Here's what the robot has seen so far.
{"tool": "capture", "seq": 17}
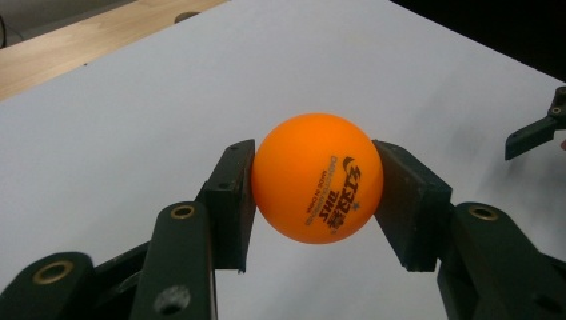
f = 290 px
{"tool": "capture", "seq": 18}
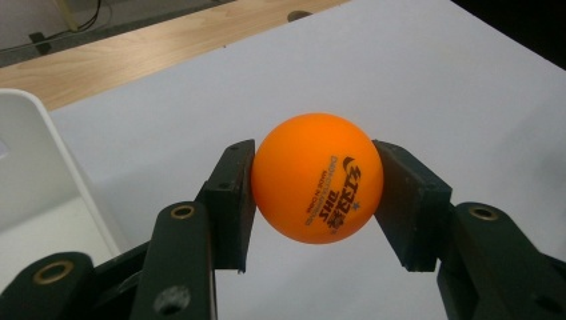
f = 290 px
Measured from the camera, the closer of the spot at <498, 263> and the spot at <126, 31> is the spot at <498, 263>.
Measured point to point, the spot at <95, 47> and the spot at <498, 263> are 41.6 cm apart.
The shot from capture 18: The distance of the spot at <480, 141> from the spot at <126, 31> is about 152.5 cm.
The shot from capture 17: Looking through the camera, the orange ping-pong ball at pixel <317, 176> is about 7.9 cm away.
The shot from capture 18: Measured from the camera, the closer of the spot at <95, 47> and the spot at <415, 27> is the spot at <95, 47>.
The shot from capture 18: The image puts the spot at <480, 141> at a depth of 32.1 cm.
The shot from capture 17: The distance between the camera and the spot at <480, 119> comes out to 31.9 cm.
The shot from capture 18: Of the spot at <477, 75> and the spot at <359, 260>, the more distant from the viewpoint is the spot at <477, 75>.
